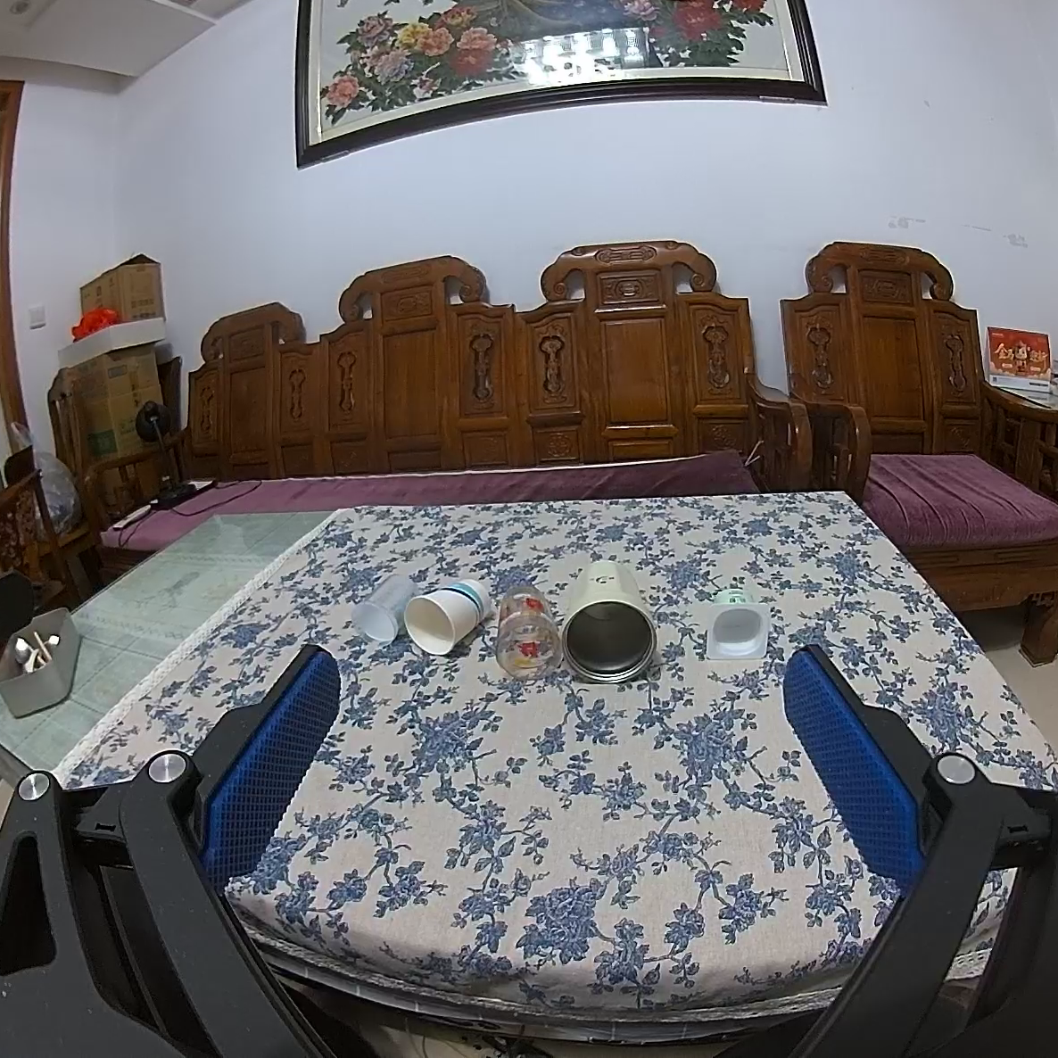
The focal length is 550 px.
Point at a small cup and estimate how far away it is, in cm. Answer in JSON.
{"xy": [442, 616], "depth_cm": 57.1}
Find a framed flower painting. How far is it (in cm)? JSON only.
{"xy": [374, 53], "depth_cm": 139.2}
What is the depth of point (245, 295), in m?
1.792
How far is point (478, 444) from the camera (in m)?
1.691
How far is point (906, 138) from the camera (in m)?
1.238
